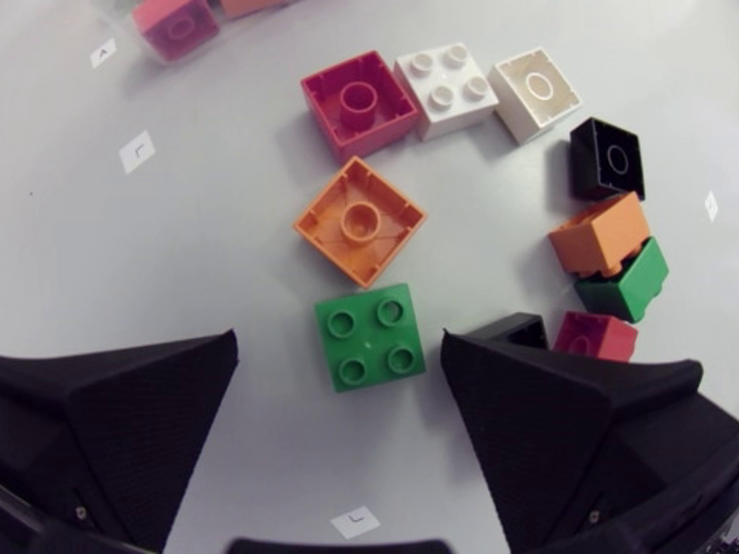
- the spot at pixel [496, 296] farther than the duplo bricks @ [368, 337] by: 0.9in
